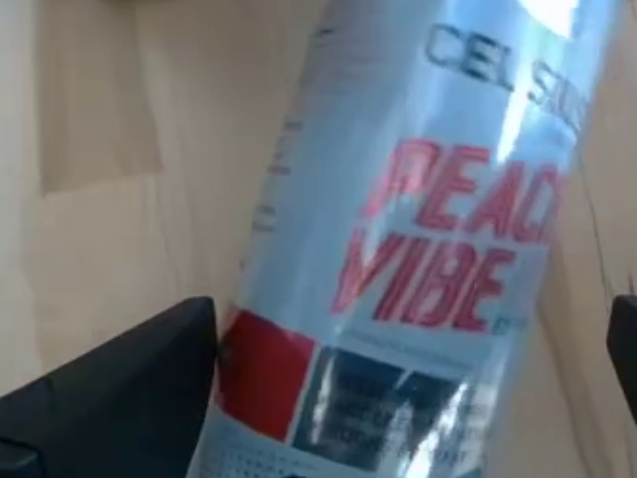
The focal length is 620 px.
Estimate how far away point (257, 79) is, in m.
0.155
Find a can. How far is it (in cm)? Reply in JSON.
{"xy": [404, 215], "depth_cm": 9.1}
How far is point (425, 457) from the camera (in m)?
0.090
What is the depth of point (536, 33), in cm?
9.7
